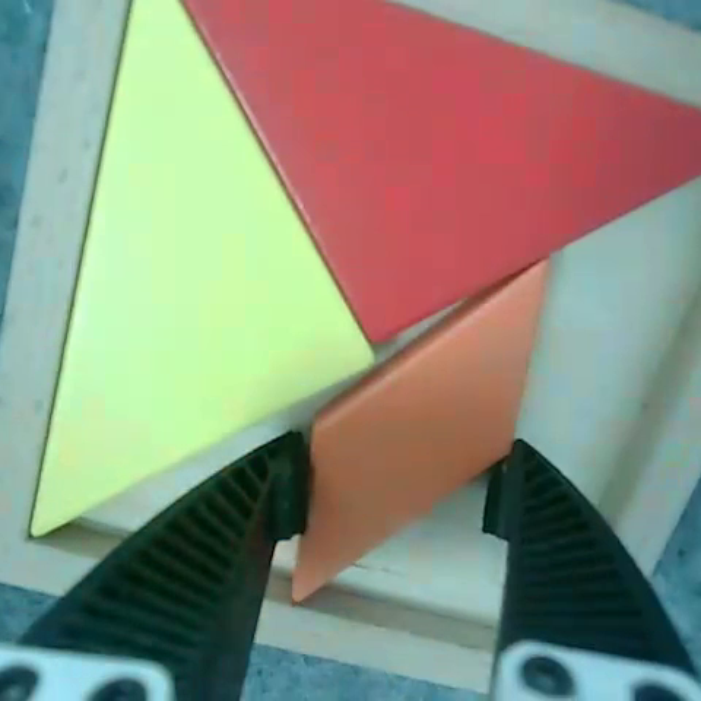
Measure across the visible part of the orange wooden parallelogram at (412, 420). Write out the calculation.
Real span ≈ 2.6 cm
Edge pixels: (375, 370), (461, 485)
Span in the image = √((461 - 375)² + (485 - 370)²) = 144 px
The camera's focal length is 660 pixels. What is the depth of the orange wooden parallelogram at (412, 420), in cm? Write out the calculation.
Distance = focal length × real span / span in the image = 660 × 2.6 / 144 = 11.9 cm
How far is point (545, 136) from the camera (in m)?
0.10
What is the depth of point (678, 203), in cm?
10.9
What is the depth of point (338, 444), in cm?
11.7
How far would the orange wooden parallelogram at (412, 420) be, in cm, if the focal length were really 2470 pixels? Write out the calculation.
Distance = focal length × real span / span in the image = 2470 × 2.6 / 144 = 44.6 cm
